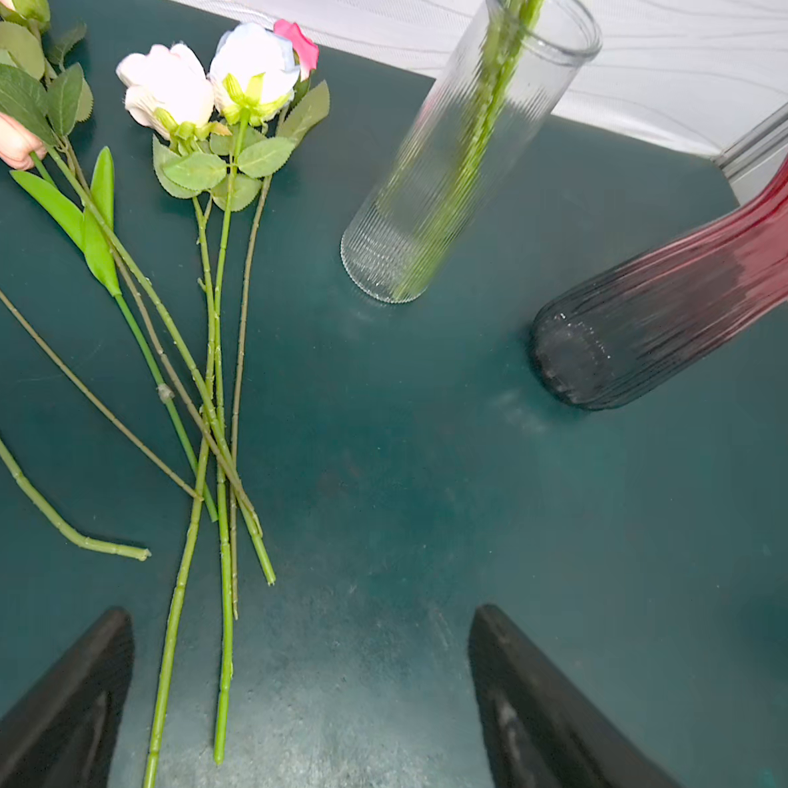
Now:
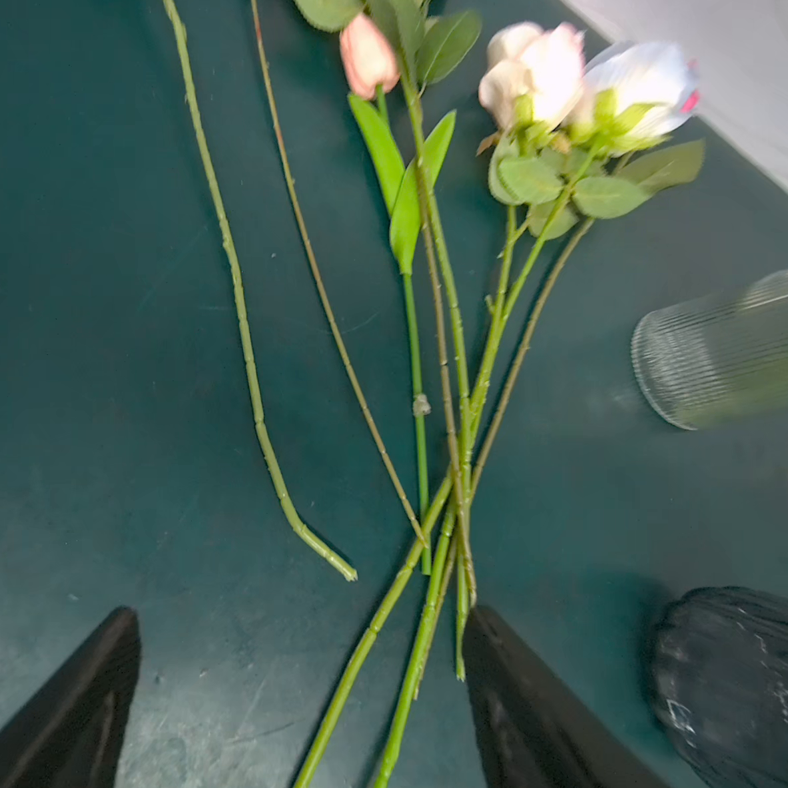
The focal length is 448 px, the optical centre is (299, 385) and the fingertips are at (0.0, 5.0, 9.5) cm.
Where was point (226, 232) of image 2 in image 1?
out of view
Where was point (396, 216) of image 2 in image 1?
[89, 253]
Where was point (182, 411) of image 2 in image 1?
out of view
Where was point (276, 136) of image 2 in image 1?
out of view
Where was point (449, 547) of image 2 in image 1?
[227, 490]
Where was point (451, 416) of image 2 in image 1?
[184, 390]
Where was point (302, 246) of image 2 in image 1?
[11, 316]
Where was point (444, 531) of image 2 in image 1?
[219, 480]
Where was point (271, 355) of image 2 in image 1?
[12, 417]
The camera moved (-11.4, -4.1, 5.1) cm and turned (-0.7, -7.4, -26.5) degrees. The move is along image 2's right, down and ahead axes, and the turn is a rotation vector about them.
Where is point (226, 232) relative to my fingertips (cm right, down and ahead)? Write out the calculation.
In image 1: out of view, so can't triangulate
Estimated depth ≈ 24.9 cm
Right of the camera ≈ -4.0 cm
Down from the camera ≈ -8.0 cm
From the fingertips = (right, down, depth) - fingertips = (-4.0, -8.0, 24.9) - (0.0, 5.0, 9.5) = (-4.0, -13.0, 15.4) cm
Between the fingers? no
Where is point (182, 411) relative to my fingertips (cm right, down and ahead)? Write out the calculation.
In image 1: out of view, so can't triangulate
Estimated depth ≈ 22.2 cm
Right of the camera = (x - centre x) × depth / focal length = (182 - 299) × 22.2 / 448 = -5.8 cm
Down from the camera = (y - centre y) × depth / focal length = (411 - 385) × 22.2 / 448 = 1.3 cm
From the fingertips = (right, down, depth) - fingertips = (-5.8, 1.3, 22.2) - (0.0, 5.0, 9.5) = (-5.8, -3.7, 12.7) cm
Between the fingers? no
